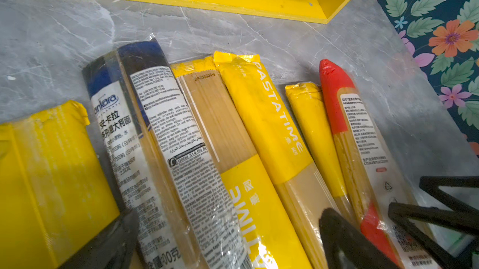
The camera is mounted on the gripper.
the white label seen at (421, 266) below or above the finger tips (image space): below
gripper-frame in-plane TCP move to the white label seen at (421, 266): right: 18.6 centimeters, then down: 12.1 centimeters
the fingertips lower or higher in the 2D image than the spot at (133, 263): higher
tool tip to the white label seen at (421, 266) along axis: 3.8 centimeters
